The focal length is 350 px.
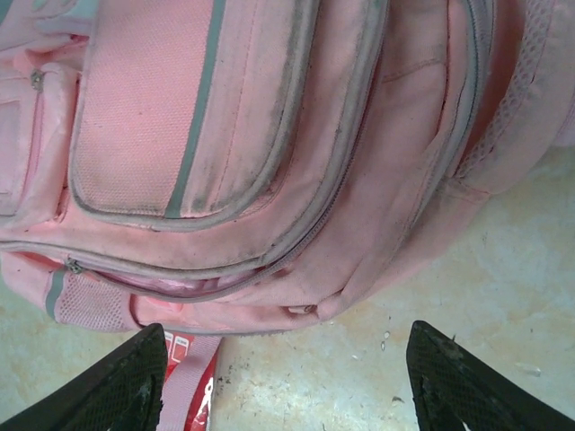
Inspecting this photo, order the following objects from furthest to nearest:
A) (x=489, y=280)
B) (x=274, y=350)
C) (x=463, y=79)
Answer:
(x=274, y=350) → (x=489, y=280) → (x=463, y=79)

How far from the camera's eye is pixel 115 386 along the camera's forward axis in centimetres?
7.1

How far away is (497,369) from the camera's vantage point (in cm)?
17.6

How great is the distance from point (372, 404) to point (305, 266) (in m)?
0.104

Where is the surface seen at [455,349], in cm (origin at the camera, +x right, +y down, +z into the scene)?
(3.6, 2.9, 7.6)

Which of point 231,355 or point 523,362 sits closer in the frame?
point 523,362

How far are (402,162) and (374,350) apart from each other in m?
0.115

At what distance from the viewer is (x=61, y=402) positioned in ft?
0.200

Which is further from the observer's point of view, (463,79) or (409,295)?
(409,295)

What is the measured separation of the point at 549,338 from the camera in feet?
0.550

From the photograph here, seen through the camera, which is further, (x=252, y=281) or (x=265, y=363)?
(x=265, y=363)

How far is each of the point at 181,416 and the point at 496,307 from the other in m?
0.228

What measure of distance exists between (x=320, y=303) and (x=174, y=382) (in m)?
0.164

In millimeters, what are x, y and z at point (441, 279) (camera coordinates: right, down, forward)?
(85, 36, 194)

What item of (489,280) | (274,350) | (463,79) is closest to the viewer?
(463,79)

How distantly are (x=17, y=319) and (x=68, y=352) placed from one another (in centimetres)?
10.1

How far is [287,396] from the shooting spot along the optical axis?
0.229 metres

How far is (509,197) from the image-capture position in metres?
0.184

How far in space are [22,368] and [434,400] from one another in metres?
0.453

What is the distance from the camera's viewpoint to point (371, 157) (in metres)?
0.156

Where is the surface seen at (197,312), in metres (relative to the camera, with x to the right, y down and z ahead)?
(-0.051, 0.055, 0.195)

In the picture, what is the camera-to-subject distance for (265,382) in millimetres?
238

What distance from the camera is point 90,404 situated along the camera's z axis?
0.063 meters
